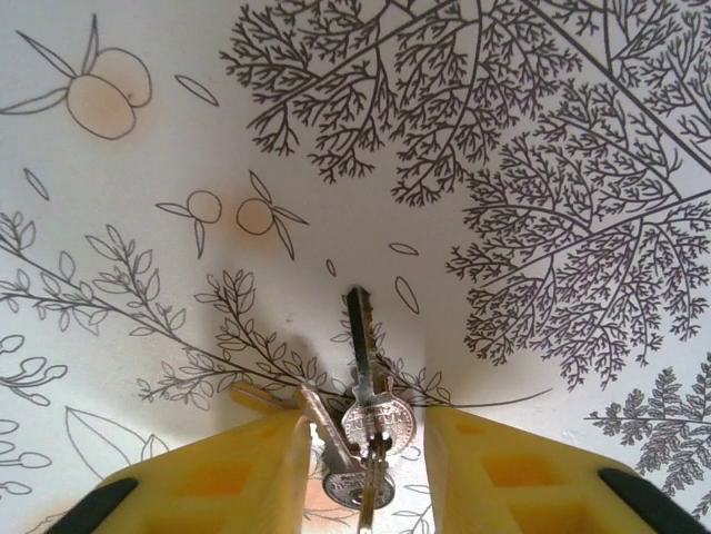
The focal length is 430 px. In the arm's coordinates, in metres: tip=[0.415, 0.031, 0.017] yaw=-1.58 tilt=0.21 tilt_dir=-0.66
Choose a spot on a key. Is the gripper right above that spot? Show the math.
Key: pixel (376, 412)
Spot straight below the gripper: (367, 426)
Gap right in the image ≈ 0.002 m
Gap up in the image ≈ 0.004 m
Image right, in the arm's axes = (cos(yaw), sin(yaw)) = (cos(-1.58), sin(-1.58)) = (-0.009, -1.000)
Image up, in the arm's axes = (-sin(yaw), cos(yaw)) = (1.000, -0.009)
Move = gap right × image right + gap up × image up = 0.002 × (-0.009, -1.000) + 0.004 × (1.000, -0.009) = (0.004, -0.002) m
Target = tip + move = (0.415, 0.031) + (0.004, -0.002) = (0.419, 0.029) m
Distance to move = √(0.004² + (-0.002)²) = 0.004 m
Lined up (within 0.02 m)? 0.004 < 0.02, so yes
